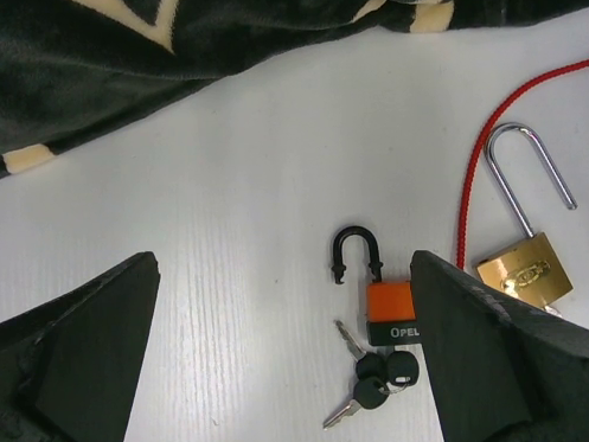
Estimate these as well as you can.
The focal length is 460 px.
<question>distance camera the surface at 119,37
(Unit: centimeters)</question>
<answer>Close to 22.3 centimeters.</answer>
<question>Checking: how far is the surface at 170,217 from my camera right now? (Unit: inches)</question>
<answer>About 13.2 inches.</answer>
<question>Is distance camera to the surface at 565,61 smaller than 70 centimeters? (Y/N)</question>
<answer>Y.</answer>
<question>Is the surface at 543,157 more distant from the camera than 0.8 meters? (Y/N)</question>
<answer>N.</answer>
